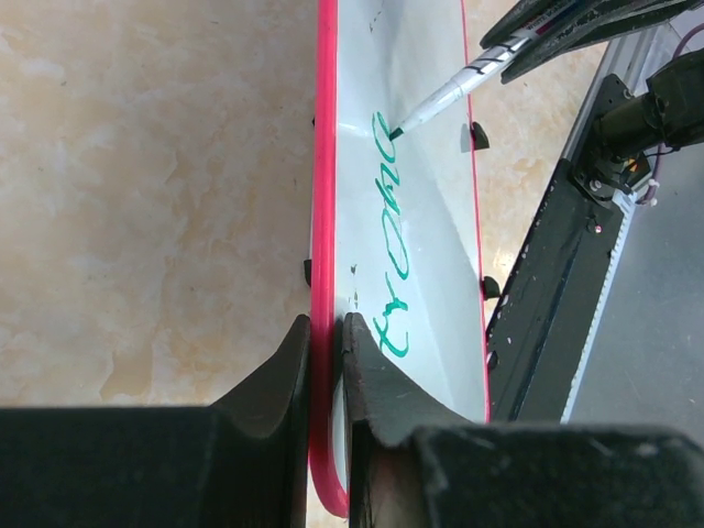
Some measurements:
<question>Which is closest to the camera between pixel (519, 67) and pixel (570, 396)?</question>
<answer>pixel (519, 67)</answer>
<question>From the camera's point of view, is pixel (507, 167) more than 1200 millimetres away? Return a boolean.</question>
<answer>false</answer>
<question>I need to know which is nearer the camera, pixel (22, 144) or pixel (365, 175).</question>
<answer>pixel (365, 175)</answer>
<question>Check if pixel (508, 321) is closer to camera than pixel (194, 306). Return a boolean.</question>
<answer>false</answer>
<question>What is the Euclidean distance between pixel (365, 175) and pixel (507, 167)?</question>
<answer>approximately 387 millimetres</answer>
